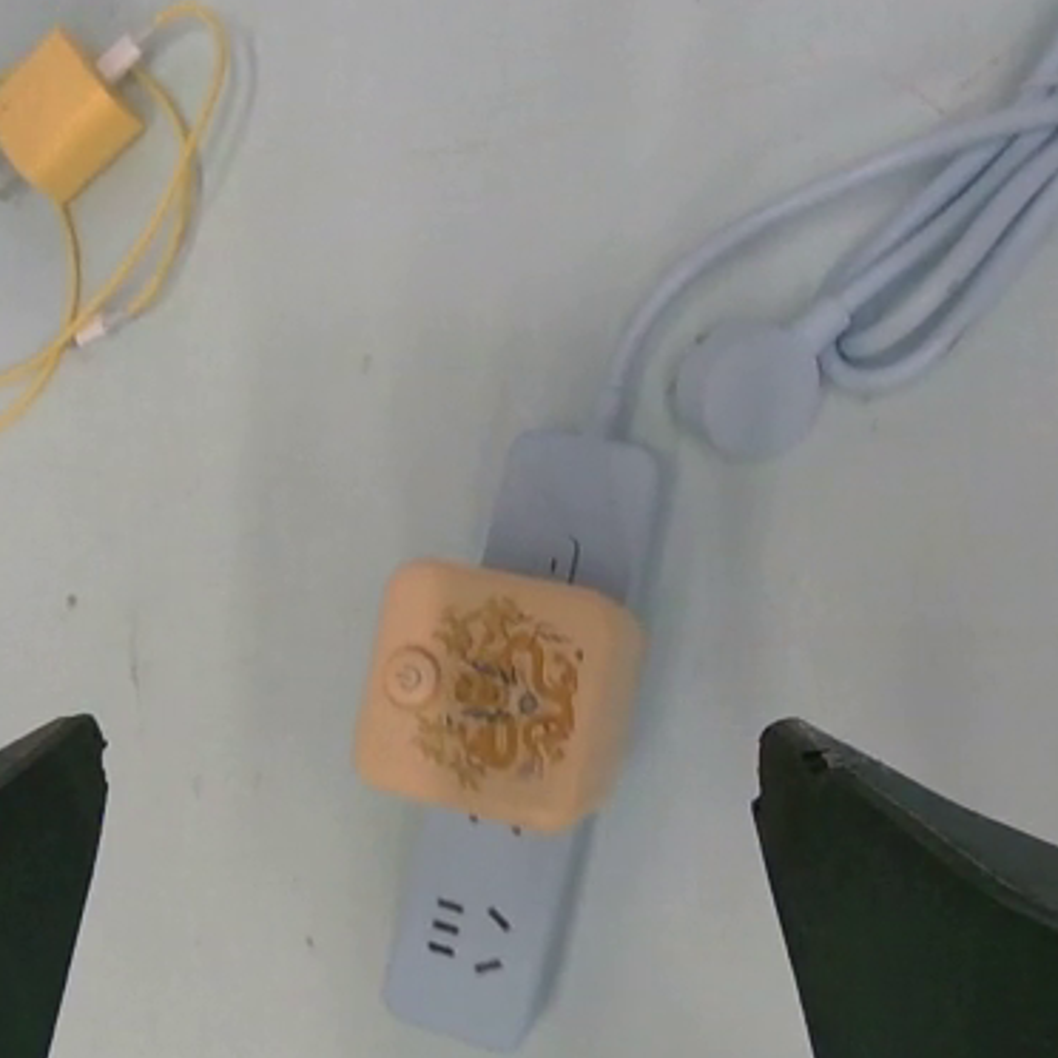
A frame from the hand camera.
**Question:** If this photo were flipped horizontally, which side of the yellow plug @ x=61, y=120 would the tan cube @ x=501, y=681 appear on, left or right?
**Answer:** Left

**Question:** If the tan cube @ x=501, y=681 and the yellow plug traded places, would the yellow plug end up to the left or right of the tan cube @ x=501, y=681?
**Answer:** Right

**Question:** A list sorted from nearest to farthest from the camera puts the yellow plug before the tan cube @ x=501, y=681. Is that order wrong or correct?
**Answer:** Wrong

